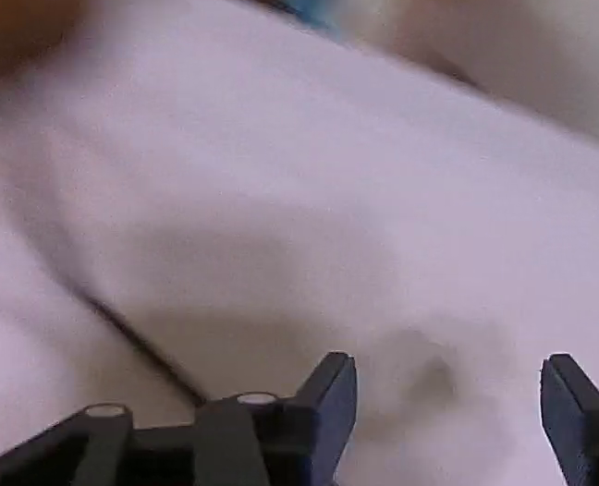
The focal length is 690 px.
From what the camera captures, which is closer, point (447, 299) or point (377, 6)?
point (447, 299)

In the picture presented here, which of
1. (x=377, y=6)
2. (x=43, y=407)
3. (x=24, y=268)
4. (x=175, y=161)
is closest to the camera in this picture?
(x=43, y=407)

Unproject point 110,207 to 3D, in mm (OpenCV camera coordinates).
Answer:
(-95, -17, 334)

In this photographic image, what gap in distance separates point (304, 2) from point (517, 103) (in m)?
0.779

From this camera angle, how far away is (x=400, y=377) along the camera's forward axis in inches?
11.86

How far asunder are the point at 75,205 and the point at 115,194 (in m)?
0.023

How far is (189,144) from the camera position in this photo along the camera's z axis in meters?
0.387

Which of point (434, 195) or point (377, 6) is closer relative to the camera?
point (434, 195)

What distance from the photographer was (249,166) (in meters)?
0.387

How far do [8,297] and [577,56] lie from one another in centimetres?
173.2

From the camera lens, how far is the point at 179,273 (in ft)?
1.041

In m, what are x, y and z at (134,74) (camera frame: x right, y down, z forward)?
(-0.108, -0.105, 0.423)

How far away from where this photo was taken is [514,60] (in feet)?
6.111

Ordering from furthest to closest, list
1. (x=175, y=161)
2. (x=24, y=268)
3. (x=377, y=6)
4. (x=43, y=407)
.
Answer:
1. (x=377, y=6)
2. (x=175, y=161)
3. (x=24, y=268)
4. (x=43, y=407)

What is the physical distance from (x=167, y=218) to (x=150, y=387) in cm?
10.1

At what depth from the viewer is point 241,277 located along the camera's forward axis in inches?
12.81

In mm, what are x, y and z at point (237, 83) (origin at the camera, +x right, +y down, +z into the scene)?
(-43, -104, 447)

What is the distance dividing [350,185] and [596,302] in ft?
0.524

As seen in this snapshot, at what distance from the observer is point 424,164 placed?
433 mm

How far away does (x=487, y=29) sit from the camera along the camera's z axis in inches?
75.32

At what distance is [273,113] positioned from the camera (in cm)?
43.1

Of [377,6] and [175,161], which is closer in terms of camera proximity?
[175,161]

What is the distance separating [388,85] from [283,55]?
0.270 ft
